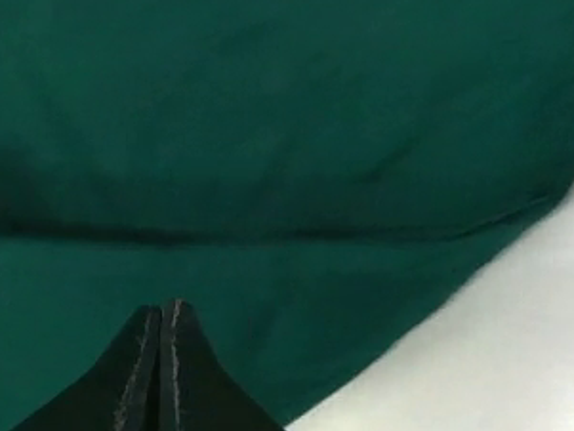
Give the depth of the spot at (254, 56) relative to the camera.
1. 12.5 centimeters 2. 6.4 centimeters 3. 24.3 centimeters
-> 3
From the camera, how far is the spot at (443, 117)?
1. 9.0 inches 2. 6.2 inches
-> 1
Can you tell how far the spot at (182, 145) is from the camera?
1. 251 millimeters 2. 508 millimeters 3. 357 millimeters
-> 1
